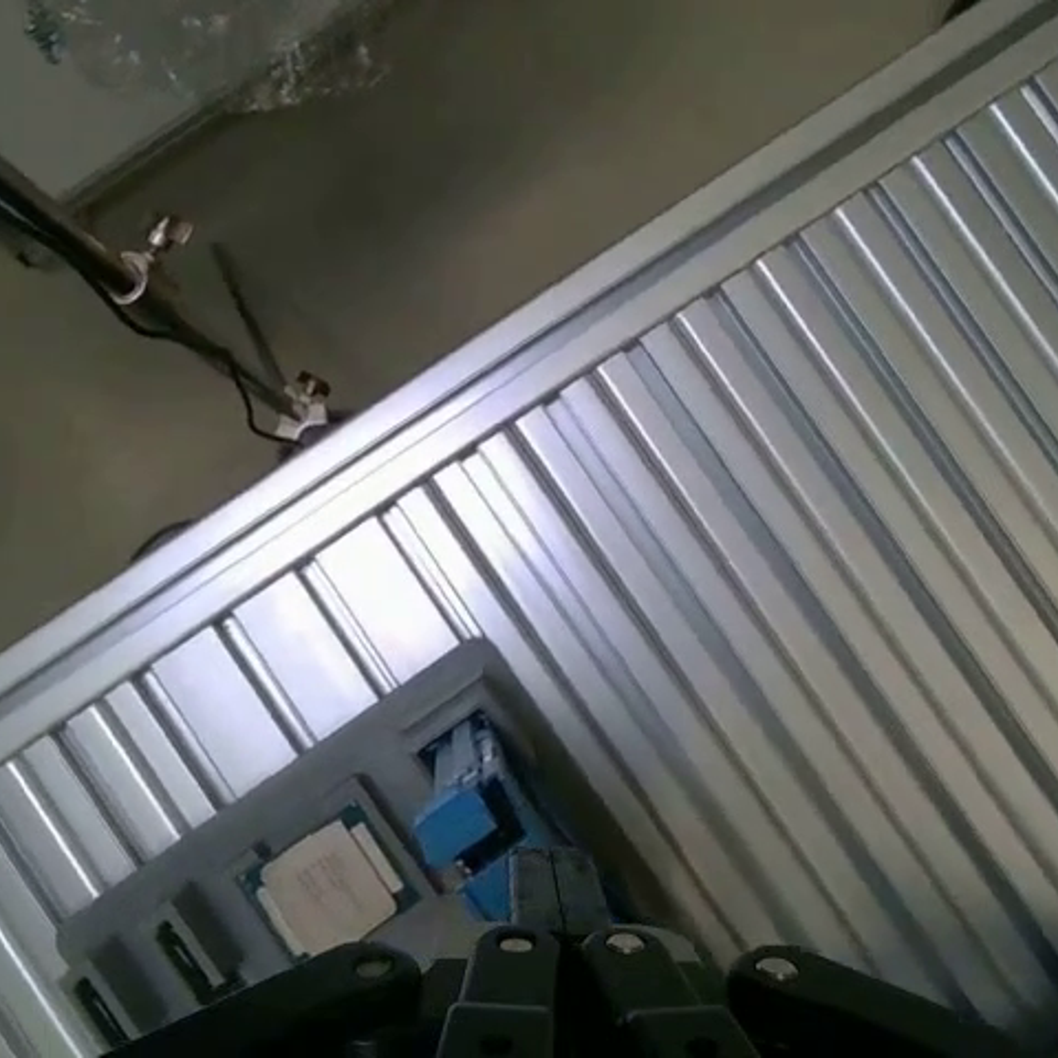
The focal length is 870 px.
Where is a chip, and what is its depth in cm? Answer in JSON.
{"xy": [320, 893], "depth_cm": 32.0}
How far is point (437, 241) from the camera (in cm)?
120.9
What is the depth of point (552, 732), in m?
0.342
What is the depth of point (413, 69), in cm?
122.9
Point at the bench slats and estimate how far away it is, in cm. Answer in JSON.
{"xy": [836, 549], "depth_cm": 35.1}
